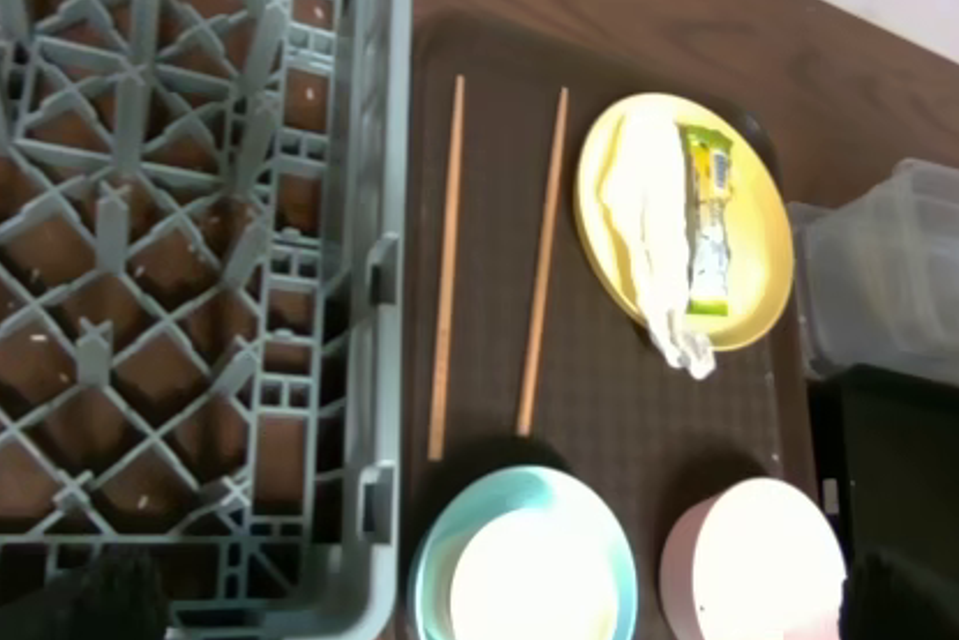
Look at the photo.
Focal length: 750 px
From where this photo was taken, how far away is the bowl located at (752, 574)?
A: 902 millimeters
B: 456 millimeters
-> B: 456 millimeters
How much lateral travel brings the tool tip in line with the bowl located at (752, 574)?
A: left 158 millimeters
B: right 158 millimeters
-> B: right 158 millimeters
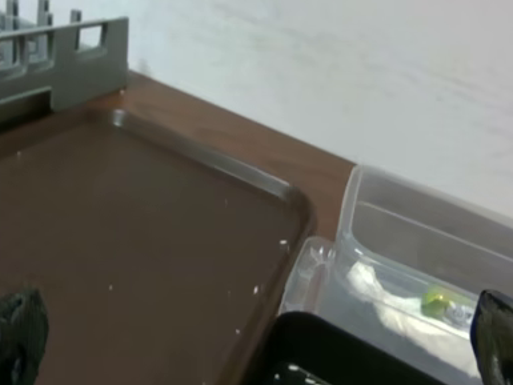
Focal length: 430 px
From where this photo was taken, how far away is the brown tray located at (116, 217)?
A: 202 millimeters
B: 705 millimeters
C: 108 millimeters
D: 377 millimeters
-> D: 377 millimeters
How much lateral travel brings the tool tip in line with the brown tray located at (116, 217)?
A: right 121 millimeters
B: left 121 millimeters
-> B: left 121 millimeters
